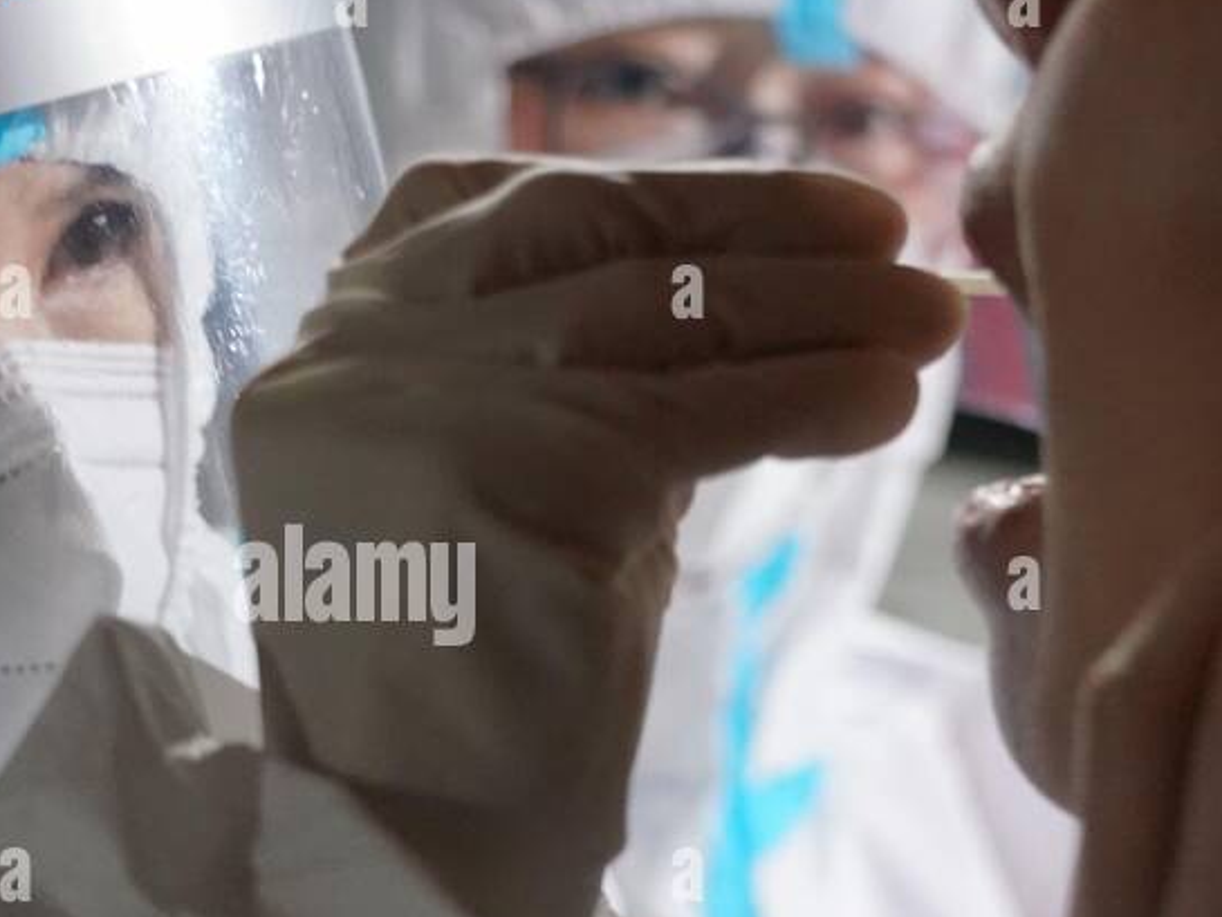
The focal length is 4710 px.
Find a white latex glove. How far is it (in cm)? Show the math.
Pixel: (554, 476)
Endpoints: (373, 808), (723, 167)
Span in the image = sqrt((723 - 373)^2 + (808 - 167)^2) = 730 px
Physical span ≈ 10.1 cm
Depth = focal length * physical span / span in the image = 4710 * 10.1 / 730 = 65.2 cm
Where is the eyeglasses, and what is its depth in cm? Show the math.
Pixel: (734, 119)
Endpoints: (519, 79), (967, 142)
Span in the image = sqrt((967 - 519)^2 + (142 - 79)^2) = 452 px
Physical span ≈ 14.5 cm
Depth = focal length * physical span / span in the image = 4710 * 14.5 / 452 = 151.1 cm
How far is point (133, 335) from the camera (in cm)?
81.1
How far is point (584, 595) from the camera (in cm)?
64.5
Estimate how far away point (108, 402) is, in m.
0.803
